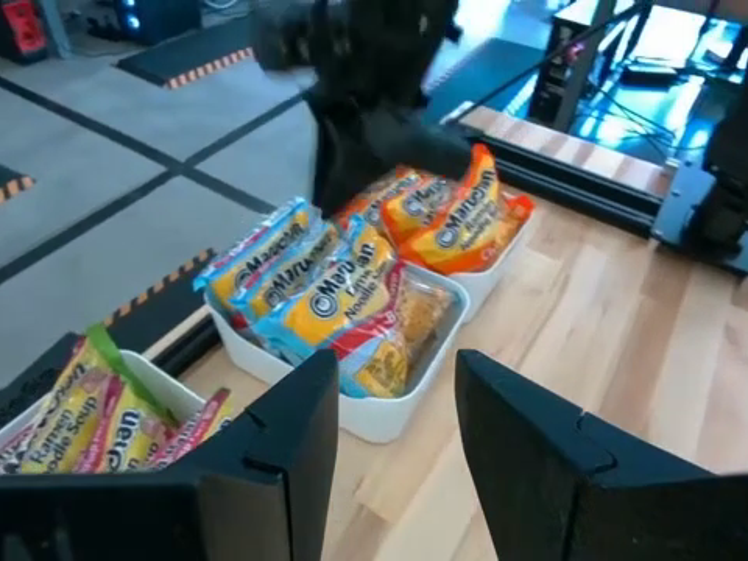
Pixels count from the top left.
Prompt: Tool tip moves 60 cm along its heading. Still short of the orange-edged Maruchan noodle packet at (458, 243) afterwards? Return a boolean.
Response: false

Prompt: Left or right of the gripper: the orange-edged Maruchan noodle packet at (458, 243)? Use a full sentence.
Response: To bring the tool in line with the orange-edged Maruchan noodle packet at (458, 243), nudge it right.

Prompt: How much more must the gripper move forward for its fingers to be level with the round face logo at (323, 303)? Use a full sentence.
Response: Projected onto the approach axis, the distance from the fingertips to the round face logo at (323, 303) comes to 27.0 cm.

Prompt: To center the gripper on the round face logo at (323, 303), go left or right? Use a full sentence.
Response: To reach the round face logo at (323, 303), the hand has to go left.

